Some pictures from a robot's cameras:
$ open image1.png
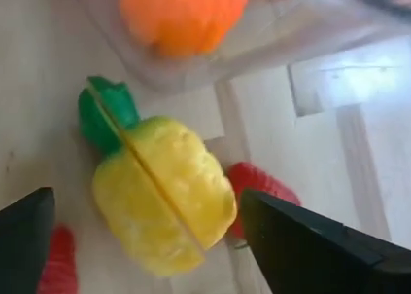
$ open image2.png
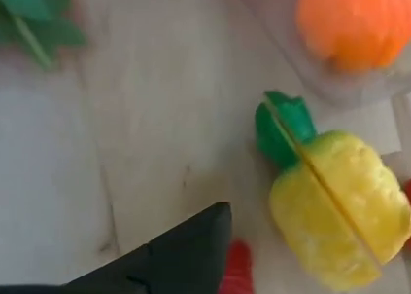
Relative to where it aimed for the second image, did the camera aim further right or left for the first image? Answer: right
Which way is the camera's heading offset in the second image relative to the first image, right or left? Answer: left
